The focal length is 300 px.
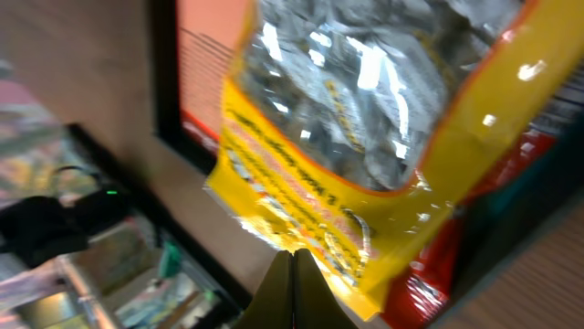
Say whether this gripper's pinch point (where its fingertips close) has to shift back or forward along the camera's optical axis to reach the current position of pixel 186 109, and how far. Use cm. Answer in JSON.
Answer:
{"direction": "forward", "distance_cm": 9.3}

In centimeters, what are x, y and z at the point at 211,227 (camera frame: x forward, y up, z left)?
(37.6, -8.1, 9.9)

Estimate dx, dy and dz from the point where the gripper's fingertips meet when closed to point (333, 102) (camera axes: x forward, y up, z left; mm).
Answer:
(12, 56, -16)

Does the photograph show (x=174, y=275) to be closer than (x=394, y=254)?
No

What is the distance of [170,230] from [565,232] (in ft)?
1.40

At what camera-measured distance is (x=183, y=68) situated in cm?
17.1

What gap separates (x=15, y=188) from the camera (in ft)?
3.73

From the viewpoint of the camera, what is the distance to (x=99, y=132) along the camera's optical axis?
0.50m

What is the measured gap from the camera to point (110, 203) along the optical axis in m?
0.45

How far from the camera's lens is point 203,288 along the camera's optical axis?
42.0 cm

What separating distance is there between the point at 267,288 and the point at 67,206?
484mm

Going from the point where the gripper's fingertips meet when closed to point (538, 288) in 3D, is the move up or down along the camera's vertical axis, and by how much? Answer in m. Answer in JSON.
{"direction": "down", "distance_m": 0.035}

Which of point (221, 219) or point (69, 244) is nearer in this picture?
point (221, 219)

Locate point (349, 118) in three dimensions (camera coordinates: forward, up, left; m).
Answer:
(0.105, 0.016, -0.021)

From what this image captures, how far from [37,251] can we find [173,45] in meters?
0.37

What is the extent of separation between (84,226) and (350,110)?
0.47 meters

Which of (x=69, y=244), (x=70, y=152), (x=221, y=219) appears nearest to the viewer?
(x=221, y=219)

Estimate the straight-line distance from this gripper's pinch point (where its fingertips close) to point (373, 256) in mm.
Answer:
47

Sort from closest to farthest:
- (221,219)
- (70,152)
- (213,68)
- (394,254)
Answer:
(394,254) < (213,68) < (221,219) < (70,152)

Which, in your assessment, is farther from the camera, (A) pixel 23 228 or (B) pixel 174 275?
(B) pixel 174 275

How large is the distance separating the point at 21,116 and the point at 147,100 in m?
1.01

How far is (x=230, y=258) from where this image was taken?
37.6 cm

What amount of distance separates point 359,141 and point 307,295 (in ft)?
0.20

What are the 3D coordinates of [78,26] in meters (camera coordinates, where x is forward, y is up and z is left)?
(0.390, 0.182, 0.281)

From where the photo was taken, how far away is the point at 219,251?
0.39m

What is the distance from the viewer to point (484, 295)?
0.604 ft

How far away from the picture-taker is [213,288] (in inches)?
15.63
